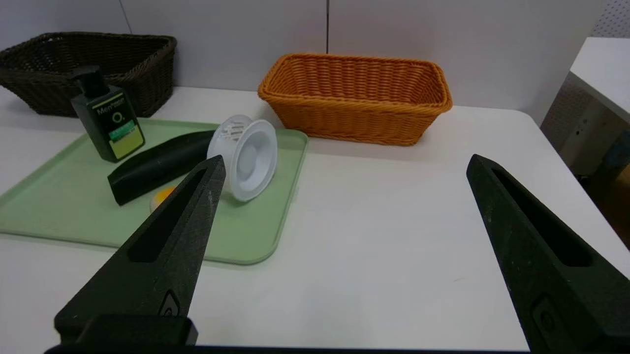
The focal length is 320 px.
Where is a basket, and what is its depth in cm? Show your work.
Pixel: (333, 102)
Endpoints: (258, 93), (451, 105)
Span in the image = √((451 - 258)² + (105 - 93)²) = 193 px
Actual span ≈ 28.1 cm
Distance = focal length · actual span / span in the image = 320 · 28.1 / 193 = 46.6 cm
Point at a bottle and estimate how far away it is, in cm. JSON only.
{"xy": [101, 104], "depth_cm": 43.8}
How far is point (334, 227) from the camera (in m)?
0.392
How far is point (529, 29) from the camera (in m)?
0.534
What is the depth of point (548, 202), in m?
0.426
